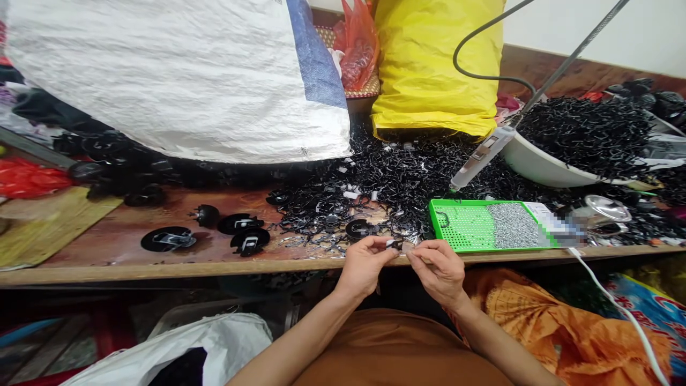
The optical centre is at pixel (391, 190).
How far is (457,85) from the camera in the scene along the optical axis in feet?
1.40

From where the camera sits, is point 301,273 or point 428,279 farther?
point 301,273

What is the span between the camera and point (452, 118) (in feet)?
1.41

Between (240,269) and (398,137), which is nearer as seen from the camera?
(240,269)

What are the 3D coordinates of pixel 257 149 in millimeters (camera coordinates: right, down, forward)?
(-227, -93, 289)

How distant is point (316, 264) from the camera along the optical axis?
28.5cm

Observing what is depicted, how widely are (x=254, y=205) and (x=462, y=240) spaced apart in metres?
0.44

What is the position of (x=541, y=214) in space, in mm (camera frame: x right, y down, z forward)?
(360, 75, 407)

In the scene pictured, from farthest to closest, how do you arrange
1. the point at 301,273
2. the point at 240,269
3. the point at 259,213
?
the point at 301,273, the point at 259,213, the point at 240,269

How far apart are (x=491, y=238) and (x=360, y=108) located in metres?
0.62

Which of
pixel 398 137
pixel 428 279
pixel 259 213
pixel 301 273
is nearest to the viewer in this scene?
pixel 428 279

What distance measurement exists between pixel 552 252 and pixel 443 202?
0.883ft

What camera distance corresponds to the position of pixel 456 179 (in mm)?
352

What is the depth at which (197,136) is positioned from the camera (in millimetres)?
257

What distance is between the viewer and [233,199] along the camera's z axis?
0.35 meters

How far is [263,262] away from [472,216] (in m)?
0.42

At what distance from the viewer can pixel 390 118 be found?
0.43m

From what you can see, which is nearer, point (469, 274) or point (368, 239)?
point (368, 239)

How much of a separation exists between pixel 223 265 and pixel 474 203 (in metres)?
0.50

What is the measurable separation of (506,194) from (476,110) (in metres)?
0.31

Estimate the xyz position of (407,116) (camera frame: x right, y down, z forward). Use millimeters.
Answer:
(41, -241, 415)

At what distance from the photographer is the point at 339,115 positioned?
0.36 meters

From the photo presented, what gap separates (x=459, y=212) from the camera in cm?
40.0
